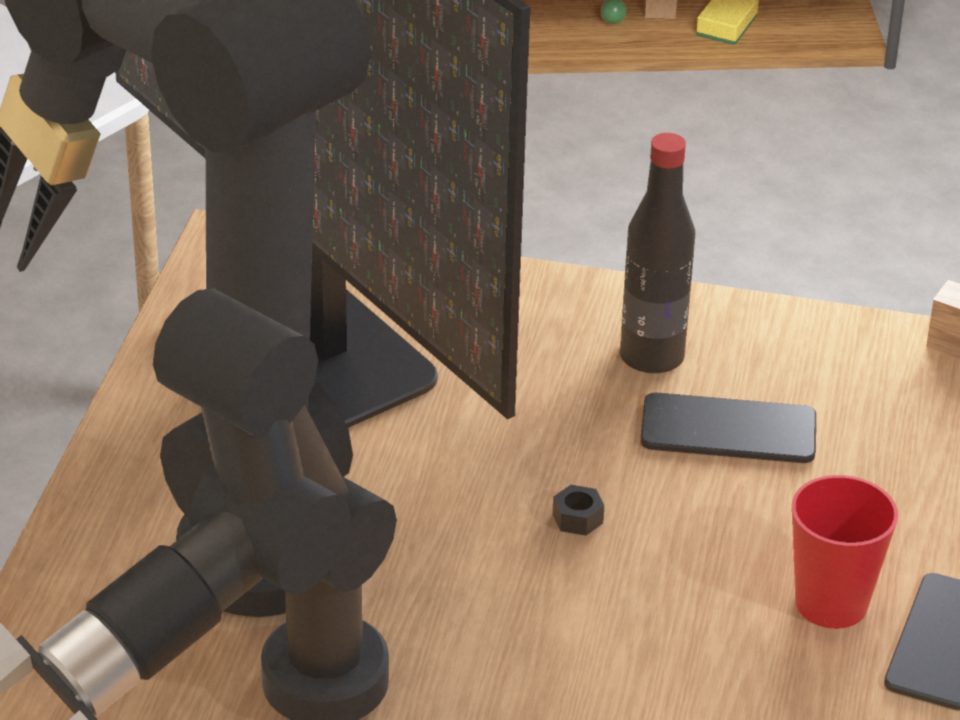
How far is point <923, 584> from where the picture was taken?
I'd say 2.17 m.
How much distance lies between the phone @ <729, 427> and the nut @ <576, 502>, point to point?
~0.17 m
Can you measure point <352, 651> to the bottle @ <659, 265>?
The distance is about 0.49 m.
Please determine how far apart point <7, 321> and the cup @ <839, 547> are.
~1.68 m
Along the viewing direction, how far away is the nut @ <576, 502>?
2.24 m.
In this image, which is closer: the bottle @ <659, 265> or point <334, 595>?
Point <334, 595>, by the look of it.
